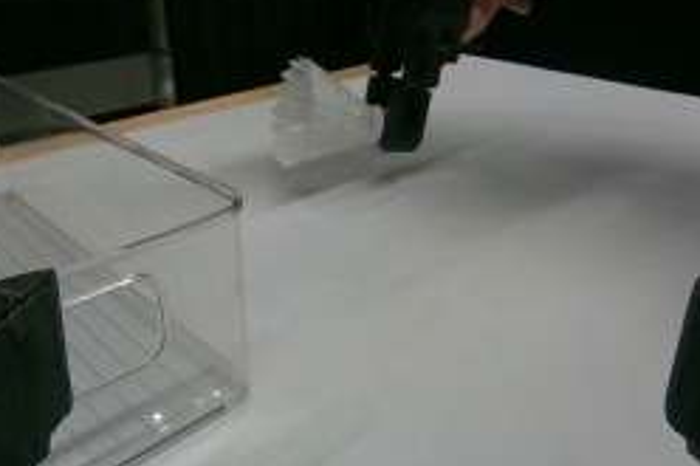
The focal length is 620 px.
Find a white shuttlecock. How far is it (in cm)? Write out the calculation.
Location: (326, 122)
Opposite edges: (275, 111), (379, 111)
Apparent span = 379 - 275 = 104 px
Physical span: about 6.3 cm
Distance = focal length * physical span / apparent span = 620 * 6.3 / 104 = 37.6 cm
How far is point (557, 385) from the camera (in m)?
0.236
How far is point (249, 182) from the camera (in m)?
0.398
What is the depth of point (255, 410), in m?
0.223
